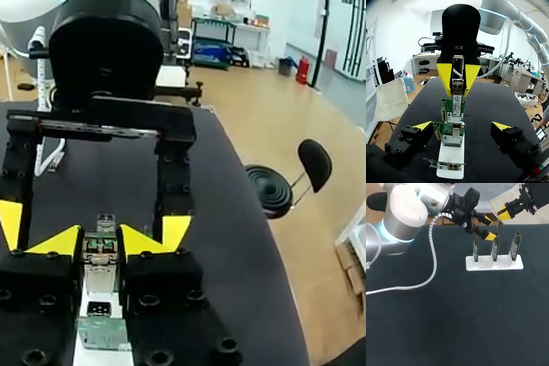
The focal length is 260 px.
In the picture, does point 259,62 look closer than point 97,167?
No

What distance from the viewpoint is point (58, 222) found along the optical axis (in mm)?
372

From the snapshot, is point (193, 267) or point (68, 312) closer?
point (68, 312)

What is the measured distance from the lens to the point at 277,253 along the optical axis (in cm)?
39.3

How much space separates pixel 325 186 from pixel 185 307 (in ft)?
6.990

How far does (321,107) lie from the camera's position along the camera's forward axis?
3.152m

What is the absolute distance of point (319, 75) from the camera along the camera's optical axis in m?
3.817

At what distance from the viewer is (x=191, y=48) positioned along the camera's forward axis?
3.375 m

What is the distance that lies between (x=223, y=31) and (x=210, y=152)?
399.4 cm

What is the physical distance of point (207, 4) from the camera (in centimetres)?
350.8

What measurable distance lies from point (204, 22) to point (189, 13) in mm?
576

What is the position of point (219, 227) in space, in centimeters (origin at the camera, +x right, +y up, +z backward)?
(6.3, -7.3, -42.4)

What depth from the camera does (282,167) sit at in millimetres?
1972

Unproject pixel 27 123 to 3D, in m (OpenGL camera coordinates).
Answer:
(-0.104, 0.039, -0.148)

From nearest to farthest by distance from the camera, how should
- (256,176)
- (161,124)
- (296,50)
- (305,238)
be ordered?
(161,124)
(256,176)
(305,238)
(296,50)

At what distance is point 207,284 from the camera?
34.2cm

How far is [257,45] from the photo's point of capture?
4.113m

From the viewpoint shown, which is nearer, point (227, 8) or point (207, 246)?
point (207, 246)

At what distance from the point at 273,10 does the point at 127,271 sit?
504.4cm

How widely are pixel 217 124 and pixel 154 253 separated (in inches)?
24.79

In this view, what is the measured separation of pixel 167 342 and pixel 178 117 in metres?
0.145

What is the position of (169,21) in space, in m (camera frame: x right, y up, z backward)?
(-0.052, 1.520, -2.133)

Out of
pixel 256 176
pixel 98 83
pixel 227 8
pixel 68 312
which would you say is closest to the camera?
pixel 68 312
